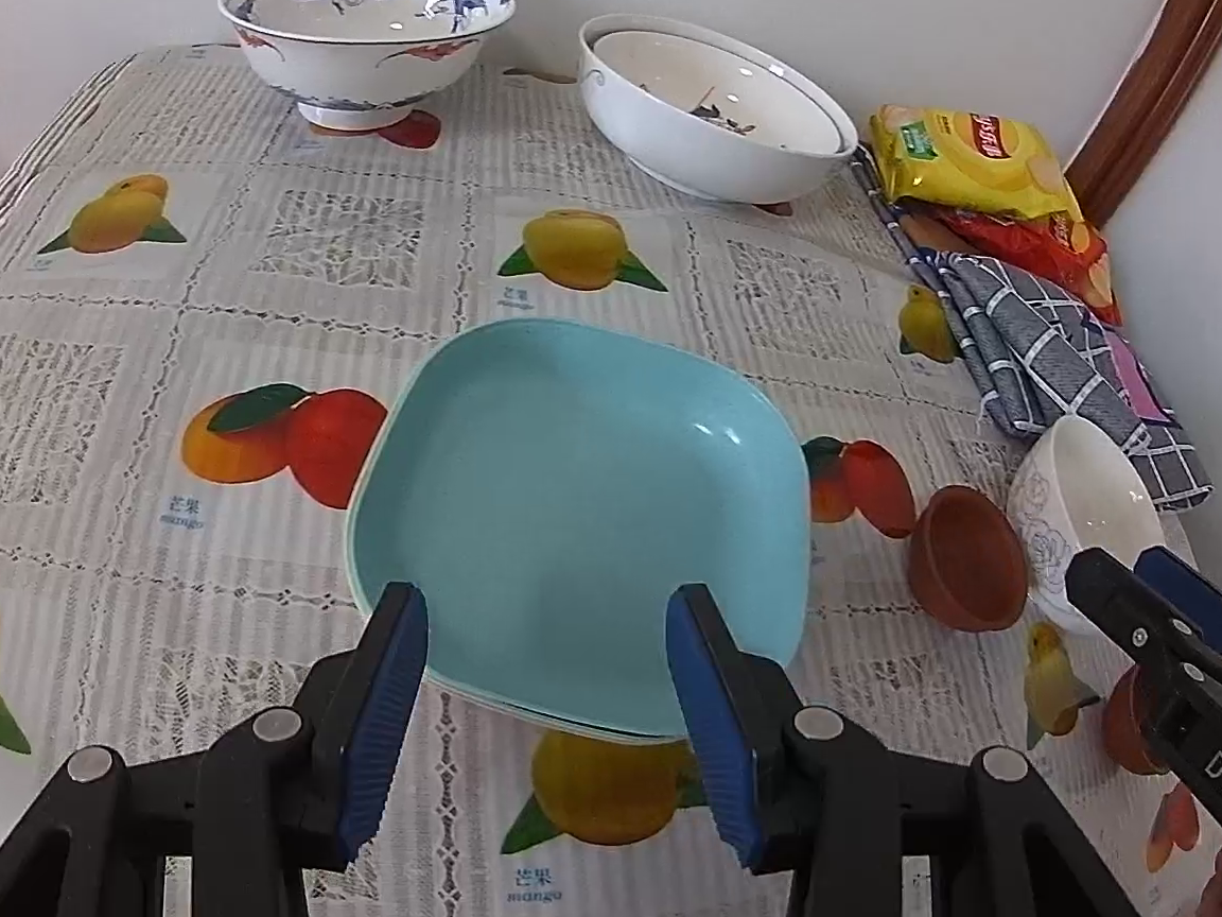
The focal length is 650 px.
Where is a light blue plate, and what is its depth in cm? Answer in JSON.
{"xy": [588, 483], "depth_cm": 24.1}
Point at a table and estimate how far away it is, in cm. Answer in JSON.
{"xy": [59, 377], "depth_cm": 22.1}
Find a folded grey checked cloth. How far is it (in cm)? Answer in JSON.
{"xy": [1057, 357], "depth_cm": 30.5}
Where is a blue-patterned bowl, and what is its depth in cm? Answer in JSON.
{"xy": [367, 27], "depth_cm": 38.3}
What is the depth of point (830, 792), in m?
0.06
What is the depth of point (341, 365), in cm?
25.9
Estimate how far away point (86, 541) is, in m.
0.19
